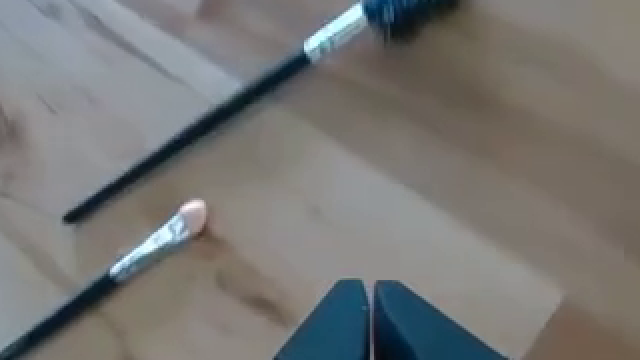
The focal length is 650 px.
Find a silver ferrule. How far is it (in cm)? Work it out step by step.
Pixel: (347, 25)
Opposite edges: (306, 53), (362, 15)
Span in the image = √((362 − 306)² + (53 − 15)²) = 68 px
Actual span ≈ 2.0 cm
Distance = focal length × actual span / span in the image = 650 × 2.0 / 68 = 19.1 cm
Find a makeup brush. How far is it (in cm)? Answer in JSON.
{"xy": [187, 223], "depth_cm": 20.3}
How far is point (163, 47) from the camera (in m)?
0.217
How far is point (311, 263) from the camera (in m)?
0.186
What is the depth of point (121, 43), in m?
0.224
